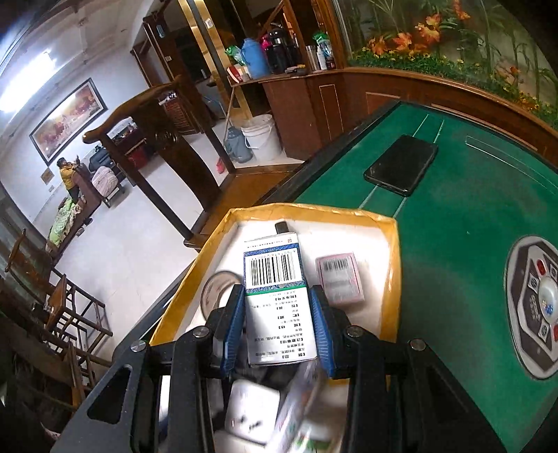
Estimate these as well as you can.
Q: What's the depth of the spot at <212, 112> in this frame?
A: About 299.9 cm
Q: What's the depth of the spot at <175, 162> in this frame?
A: About 63.9 cm
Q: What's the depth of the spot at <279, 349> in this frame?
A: About 9.4 cm
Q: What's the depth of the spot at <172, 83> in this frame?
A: About 56.9 cm
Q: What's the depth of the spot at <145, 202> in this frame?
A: About 226.8 cm
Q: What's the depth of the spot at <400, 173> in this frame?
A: About 26.0 cm
